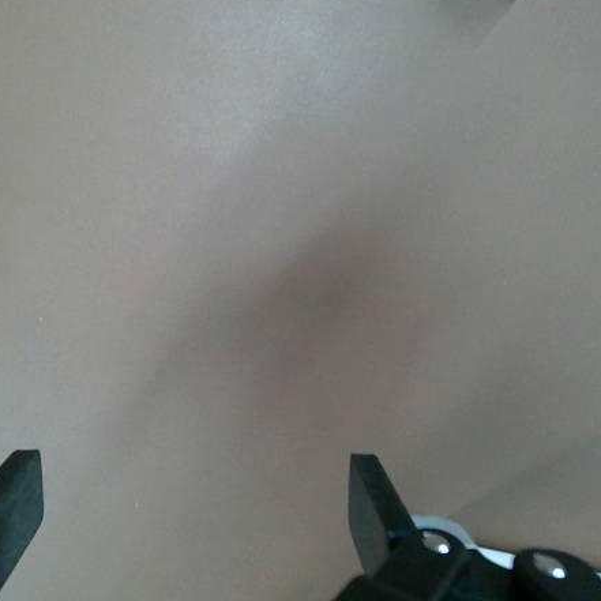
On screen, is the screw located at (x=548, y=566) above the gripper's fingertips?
no
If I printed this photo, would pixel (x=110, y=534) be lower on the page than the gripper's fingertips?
yes
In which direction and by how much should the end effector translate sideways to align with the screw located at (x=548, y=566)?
6.7 cm to the right
